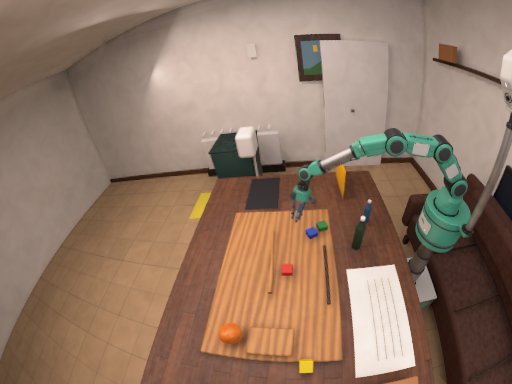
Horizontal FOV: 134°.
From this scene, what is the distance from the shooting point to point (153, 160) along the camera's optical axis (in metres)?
4.222

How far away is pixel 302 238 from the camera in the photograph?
157.9cm

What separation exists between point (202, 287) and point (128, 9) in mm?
3115

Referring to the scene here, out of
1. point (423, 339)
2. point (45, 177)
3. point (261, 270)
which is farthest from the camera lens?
point (45, 177)

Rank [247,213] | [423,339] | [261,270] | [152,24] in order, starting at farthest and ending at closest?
[152,24]
[247,213]
[261,270]
[423,339]

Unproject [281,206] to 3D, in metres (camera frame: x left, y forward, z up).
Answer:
(-0.226, 1.934, -0.129)

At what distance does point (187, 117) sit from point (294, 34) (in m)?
2.234

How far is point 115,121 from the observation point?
371.1 centimetres

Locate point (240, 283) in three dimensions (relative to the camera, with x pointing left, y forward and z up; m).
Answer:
(0.102, 1.359, -0.604)

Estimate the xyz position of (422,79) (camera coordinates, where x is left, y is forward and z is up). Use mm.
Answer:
(-2714, 2512, 1834)

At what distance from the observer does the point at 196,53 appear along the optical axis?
9.329ft

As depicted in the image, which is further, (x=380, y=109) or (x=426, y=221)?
(x=380, y=109)

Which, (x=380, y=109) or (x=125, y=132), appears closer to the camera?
(x=380, y=109)

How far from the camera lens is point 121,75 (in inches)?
121.93

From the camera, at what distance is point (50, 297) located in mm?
2111

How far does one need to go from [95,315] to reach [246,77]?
397.3cm

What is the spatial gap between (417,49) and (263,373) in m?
4.253

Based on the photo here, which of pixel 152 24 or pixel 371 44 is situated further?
pixel 152 24

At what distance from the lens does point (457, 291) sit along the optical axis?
1179 millimetres

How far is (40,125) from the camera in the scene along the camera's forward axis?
8.574ft

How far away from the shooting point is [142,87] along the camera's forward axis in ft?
10.641

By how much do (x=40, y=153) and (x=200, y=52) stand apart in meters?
3.548

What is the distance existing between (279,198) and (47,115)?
4682 mm
